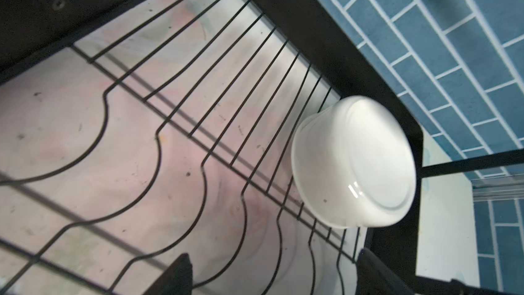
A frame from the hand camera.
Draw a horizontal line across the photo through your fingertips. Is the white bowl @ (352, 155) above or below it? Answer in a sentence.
In the photo, the white bowl @ (352, 155) is above the fingertips.
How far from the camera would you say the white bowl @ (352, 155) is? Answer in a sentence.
The distance between the lens and the white bowl is 6.1 inches.
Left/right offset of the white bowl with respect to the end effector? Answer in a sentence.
The sideways correction needed to align the end effector with the white bowl is 2.4 inches right.
